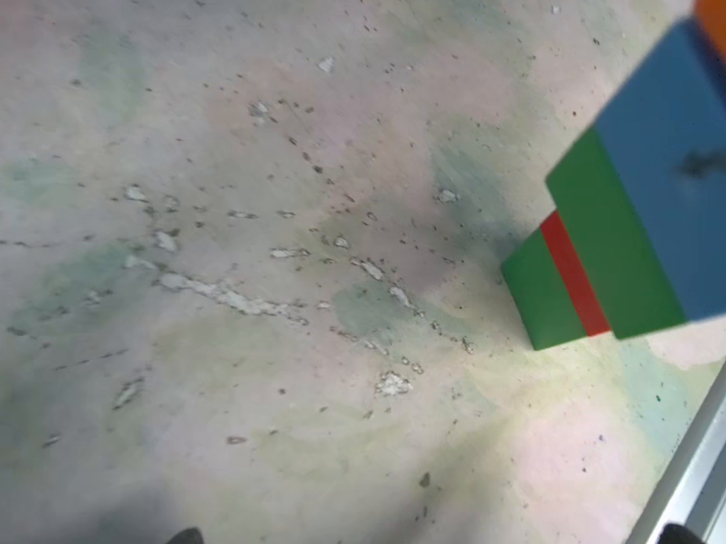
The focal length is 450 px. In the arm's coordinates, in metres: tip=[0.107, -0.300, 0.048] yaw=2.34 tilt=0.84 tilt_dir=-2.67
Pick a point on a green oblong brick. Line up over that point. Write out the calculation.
Green oblong brick: at (533, 276)
Going straight down, the gripper lands at: (388, 508)
Offset right in the image ~ 0.040 m
Offset up in the image ~ 0.063 m
Image right, in the arm's axes = (cos(yaw), sin(yaw)) = (cos(2.34), sin(2.34)) = (-0.696, 0.718)
Image up, in the arm's axes = (-sin(yaw), cos(yaw)) = (-0.718, -0.696)
Move = offset right * image right + offset up * image up = 0.040 * (-0.696, 0.718) + 0.063 * (-0.718, -0.696) = (-0.073, -0.015) m
Target = tip + move = (0.107, -0.300) + (-0.073, -0.015) = (0.034, -0.315) m
Distance to move = sqrt((-0.073)**2 + (-0.015)**2) = 0.075 m
Lined up before moving (within 0.02 m)? 0.075 >= 0.02, so no
